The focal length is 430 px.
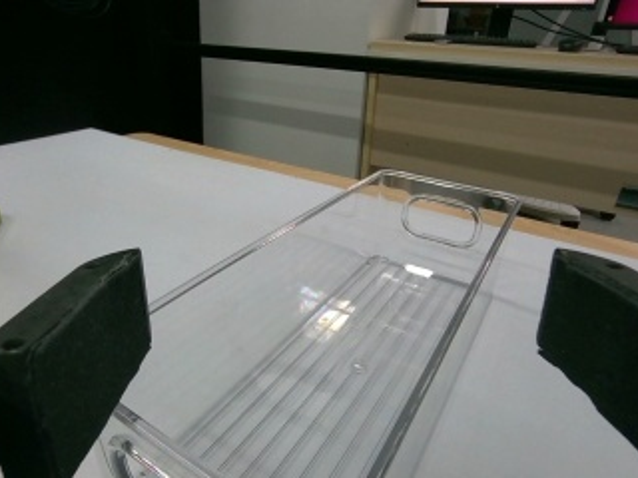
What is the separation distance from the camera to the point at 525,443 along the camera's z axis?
19.8 centimetres

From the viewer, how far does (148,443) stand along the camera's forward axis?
11.3 centimetres

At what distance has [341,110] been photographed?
5.182ft

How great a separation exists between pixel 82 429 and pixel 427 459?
0.160m

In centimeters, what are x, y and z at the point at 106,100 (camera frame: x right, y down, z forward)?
(-78.7, -51.3, 156.8)

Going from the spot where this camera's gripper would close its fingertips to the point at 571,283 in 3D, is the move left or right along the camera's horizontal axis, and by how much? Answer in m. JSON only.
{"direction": "right", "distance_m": 0.044}

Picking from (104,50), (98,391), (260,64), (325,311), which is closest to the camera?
(98,391)

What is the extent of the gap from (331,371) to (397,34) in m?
1.653

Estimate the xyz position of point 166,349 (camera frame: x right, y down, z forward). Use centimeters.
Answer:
(-6.4, 4.7, 18.0)

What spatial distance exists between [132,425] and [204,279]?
72 mm

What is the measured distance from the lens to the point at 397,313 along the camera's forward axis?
0.924 ft

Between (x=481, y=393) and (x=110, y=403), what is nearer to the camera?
(x=110, y=403)

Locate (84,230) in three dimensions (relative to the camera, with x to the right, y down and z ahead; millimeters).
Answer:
(-205, -8, 371)

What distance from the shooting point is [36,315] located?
0.211 feet

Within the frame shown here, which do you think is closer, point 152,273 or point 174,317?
point 174,317

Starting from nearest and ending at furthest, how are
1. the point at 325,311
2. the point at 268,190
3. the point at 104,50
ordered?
the point at 325,311 < the point at 268,190 < the point at 104,50

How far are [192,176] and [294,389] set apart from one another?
1.174ft

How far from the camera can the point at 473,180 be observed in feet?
4.809

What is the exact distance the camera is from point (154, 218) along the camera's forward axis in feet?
1.318

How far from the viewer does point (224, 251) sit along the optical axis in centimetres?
34.8

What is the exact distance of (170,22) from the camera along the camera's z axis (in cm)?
150.0

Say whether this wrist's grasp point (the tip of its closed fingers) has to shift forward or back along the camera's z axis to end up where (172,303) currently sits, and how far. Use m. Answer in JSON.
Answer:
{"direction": "forward", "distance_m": 0.052}

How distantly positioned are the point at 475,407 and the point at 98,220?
0.344 metres

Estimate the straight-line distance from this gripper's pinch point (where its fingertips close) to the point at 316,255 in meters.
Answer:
0.158

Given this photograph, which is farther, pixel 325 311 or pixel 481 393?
pixel 325 311

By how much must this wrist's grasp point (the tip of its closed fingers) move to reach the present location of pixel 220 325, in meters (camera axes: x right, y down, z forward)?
(-0.051, 0.034, 0.089)

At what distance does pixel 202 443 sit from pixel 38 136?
1.584 m
